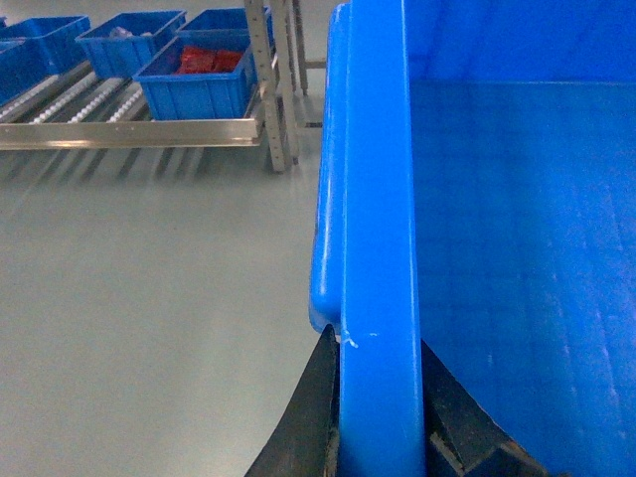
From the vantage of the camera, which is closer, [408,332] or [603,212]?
[408,332]

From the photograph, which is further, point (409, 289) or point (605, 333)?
point (605, 333)

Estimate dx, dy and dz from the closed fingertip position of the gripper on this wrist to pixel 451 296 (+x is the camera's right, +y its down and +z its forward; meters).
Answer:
(0.065, 0.007, 0.139)

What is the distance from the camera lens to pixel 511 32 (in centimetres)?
26.2

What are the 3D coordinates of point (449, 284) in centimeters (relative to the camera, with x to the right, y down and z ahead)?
(7.3, 2.2, 24.2)

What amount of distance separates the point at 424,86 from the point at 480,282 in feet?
0.496

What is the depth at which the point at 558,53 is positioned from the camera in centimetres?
27.6

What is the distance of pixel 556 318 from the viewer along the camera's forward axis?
23.3 centimetres

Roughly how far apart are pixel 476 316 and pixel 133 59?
1923 millimetres

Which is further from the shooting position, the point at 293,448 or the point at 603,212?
the point at 603,212

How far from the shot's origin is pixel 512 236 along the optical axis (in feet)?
0.831

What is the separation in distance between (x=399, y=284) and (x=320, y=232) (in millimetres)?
24

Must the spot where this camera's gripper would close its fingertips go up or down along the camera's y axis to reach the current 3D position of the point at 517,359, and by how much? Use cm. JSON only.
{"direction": "down", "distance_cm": 4.0}

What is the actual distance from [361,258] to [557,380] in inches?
7.79

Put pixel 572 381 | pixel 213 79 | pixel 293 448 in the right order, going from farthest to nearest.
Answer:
pixel 213 79, pixel 572 381, pixel 293 448

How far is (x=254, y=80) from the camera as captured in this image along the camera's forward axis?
4.863ft

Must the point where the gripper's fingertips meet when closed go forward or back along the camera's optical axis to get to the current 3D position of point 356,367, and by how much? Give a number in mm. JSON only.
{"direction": "back", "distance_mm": 28}

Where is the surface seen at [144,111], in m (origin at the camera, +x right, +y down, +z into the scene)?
(-0.685, -0.510, 1.501)

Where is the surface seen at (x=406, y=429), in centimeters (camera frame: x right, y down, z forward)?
(1.3, 3.0, 6.7)

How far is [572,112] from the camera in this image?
285mm

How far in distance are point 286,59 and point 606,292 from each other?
1.388 meters

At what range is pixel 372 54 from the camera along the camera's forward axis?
10.1 centimetres

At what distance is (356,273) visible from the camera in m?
0.079

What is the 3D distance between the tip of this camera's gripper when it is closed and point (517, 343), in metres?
0.165

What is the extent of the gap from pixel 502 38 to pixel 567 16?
38 mm

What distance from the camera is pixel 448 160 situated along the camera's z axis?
27.4 centimetres

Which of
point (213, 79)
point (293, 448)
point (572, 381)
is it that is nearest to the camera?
point (293, 448)
